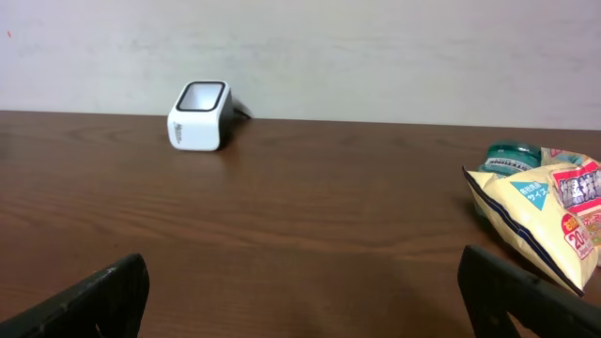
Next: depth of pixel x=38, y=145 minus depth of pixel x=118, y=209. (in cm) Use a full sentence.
The camera's distance to pixel x=38, y=145 is greater than its distance to pixel x=118, y=209 by 15.5cm.
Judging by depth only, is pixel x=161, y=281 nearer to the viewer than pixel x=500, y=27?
Yes
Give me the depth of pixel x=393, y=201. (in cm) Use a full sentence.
The estimated depth of pixel x=393, y=201 from the camera is 39.0cm.
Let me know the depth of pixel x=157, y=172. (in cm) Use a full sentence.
Measured from the camera, pixel x=157, y=172 is 45.2cm away.
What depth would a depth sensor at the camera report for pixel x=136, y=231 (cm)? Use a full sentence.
Pixel x=136, y=231 lies at roughly 34.7cm from the camera.
